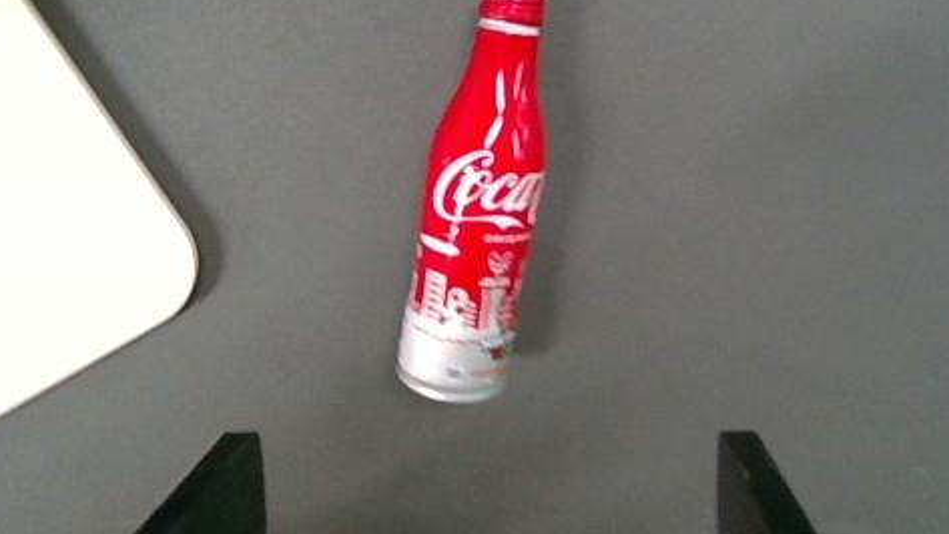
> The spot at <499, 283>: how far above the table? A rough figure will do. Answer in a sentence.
It's 0.04 m up.
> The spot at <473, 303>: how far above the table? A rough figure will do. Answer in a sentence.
Its height is 0.05 m.
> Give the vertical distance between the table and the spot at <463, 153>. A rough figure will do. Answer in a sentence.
Its height is 0.05 m.
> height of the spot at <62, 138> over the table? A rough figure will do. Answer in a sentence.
It's 0.00 m up.
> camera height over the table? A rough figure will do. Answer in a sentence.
It's 0.36 m up.
